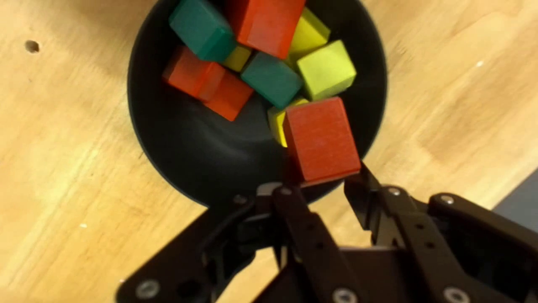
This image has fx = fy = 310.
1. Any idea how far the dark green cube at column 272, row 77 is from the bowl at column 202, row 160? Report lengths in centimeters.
roughly 8.9 centimeters
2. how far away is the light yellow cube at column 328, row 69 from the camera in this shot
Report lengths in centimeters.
roughly 21.8 centimeters
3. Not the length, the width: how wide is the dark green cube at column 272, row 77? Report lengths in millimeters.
roughly 28 millimeters
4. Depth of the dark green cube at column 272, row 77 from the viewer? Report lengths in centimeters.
roughly 22.1 centimeters
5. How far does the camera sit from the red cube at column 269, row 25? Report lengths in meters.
roughly 0.199 meters
